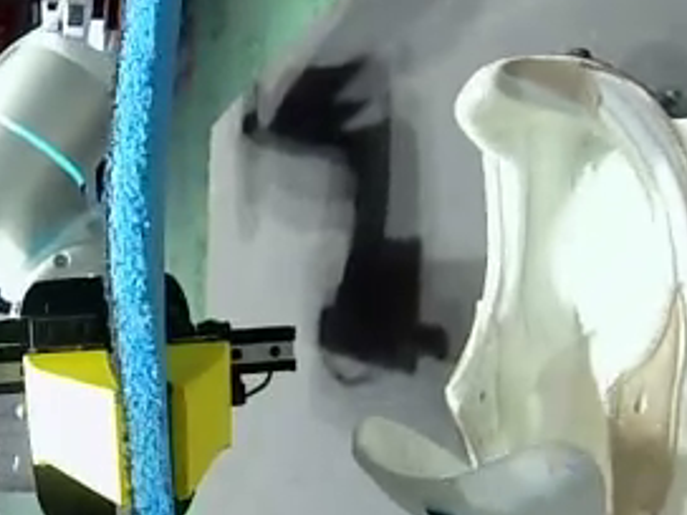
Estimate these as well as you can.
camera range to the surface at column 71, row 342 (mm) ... 163
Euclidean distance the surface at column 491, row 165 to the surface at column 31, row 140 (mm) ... 249
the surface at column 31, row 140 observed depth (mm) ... 274
